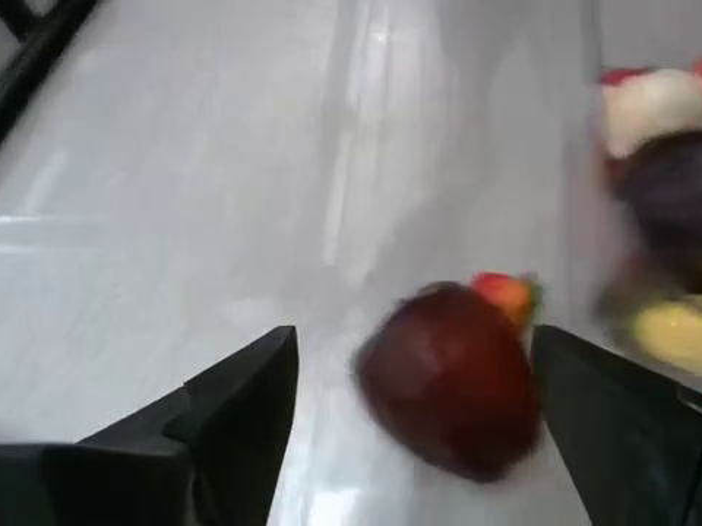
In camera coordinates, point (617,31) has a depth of 12.9 inches.
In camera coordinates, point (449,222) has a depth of 10.5 inches.
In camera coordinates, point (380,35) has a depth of 14.3 inches.
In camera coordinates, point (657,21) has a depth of 12.9 inches.
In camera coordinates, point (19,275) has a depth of 11.5 inches.
